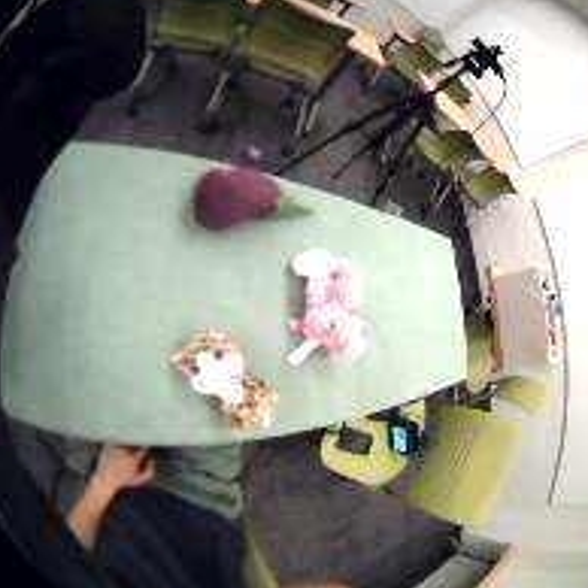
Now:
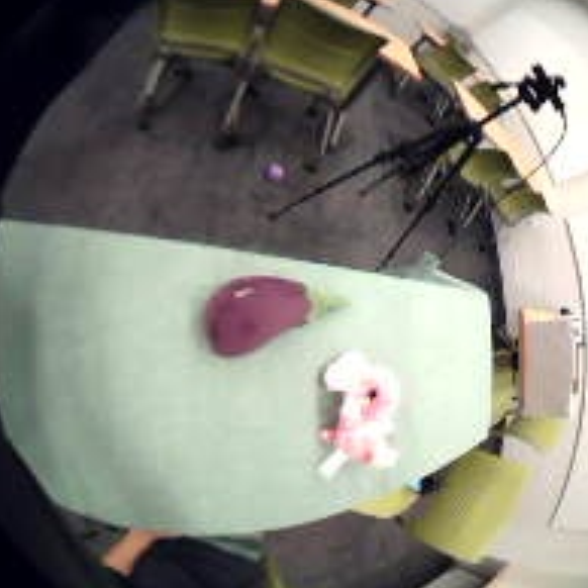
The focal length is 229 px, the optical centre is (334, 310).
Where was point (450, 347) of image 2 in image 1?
[414, 273]
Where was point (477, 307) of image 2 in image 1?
[439, 248]
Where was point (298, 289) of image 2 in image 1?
[270, 180]
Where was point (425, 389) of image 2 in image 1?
[393, 304]
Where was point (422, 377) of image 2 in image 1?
[389, 292]
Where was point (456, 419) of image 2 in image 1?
[429, 346]
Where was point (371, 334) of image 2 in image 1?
[336, 242]
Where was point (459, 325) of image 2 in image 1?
[421, 257]
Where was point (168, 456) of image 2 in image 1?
[142, 327]
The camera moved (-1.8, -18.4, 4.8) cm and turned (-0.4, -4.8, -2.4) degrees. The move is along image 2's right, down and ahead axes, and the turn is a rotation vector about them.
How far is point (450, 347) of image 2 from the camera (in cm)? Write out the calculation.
Match in image 1: (414, 273)
Lens distortion: too large to triangulate
Depth by eye ≈ 52.3 cm
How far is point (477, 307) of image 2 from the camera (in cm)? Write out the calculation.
Match in image 1: (439, 248)
Lens distortion: too large to triangulate
Depth by eye ≈ 60.9 cm
